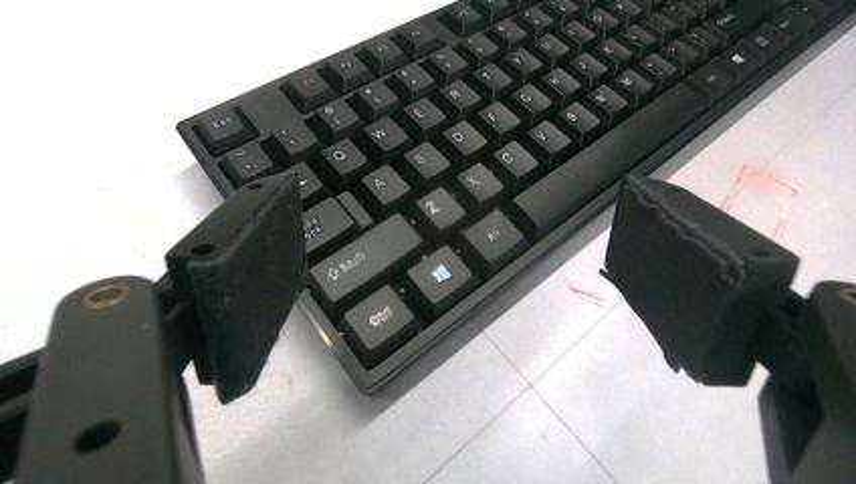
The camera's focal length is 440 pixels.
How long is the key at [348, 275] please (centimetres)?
3.8 centimetres.
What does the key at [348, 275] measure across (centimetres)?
1.7 centimetres.
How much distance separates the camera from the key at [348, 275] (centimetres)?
13.8 centimetres.
